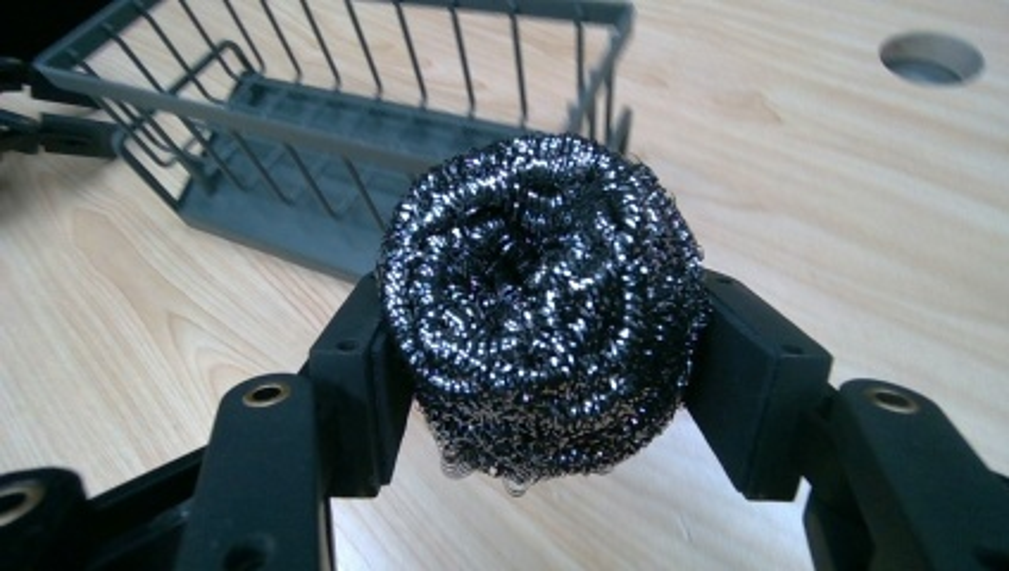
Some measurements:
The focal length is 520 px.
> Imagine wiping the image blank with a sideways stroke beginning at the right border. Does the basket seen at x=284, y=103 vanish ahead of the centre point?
no
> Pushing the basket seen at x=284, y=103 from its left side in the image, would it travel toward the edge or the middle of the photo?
the middle
